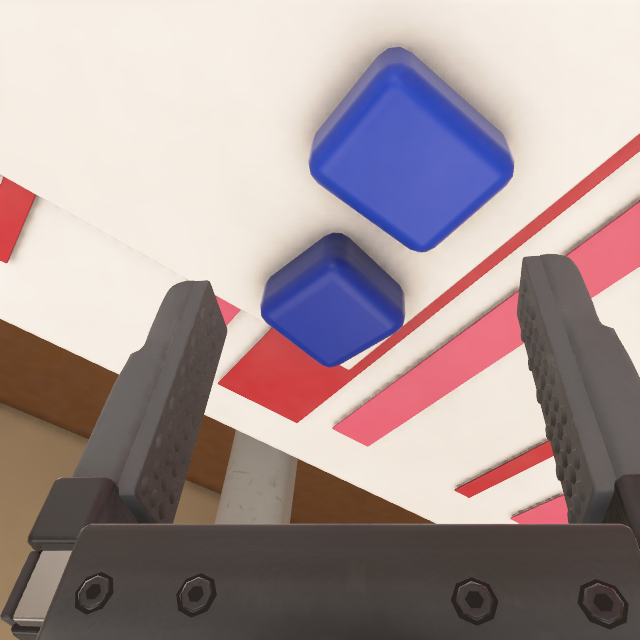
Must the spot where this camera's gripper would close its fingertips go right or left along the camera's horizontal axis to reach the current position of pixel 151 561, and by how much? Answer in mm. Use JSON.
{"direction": "left", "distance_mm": 31}

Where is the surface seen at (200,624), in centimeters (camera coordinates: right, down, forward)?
(-1.3, 3.4, 6.3)

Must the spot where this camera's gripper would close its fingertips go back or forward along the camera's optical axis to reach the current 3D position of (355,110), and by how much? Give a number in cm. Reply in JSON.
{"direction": "forward", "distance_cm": 4.9}

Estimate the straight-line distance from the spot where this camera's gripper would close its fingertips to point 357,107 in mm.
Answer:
79

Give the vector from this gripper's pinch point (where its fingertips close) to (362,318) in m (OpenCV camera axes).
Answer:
(0.008, 0.005, 0.106)

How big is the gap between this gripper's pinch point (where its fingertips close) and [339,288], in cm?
9.6

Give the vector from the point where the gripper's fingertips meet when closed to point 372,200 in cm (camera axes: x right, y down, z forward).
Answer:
(0.9, -3.6, 6.7)

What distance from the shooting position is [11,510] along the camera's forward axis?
4.863 ft

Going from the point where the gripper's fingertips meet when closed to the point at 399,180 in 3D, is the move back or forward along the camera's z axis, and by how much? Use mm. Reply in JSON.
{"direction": "forward", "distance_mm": 61}

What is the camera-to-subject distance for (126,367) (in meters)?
0.11

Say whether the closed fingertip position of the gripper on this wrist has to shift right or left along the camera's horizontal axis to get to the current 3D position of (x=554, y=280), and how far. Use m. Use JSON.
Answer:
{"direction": "right", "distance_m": 0.036}

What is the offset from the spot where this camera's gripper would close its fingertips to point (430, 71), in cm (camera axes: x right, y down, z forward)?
(2.6, -7.6, 5.5)

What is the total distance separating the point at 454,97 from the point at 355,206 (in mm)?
48

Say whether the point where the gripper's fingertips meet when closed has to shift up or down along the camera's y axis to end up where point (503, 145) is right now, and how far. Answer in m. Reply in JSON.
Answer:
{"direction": "up", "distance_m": 0.053}

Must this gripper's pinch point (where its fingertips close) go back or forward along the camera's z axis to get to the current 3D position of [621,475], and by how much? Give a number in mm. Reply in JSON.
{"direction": "back", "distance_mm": 51}

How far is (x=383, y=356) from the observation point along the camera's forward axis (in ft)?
0.97

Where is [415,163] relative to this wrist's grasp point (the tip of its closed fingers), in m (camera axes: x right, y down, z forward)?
(0.022, -0.046, 0.056)

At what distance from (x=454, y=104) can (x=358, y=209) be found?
4.7cm

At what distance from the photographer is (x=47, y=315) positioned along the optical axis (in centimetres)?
29.3

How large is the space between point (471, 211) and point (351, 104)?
2.21 inches
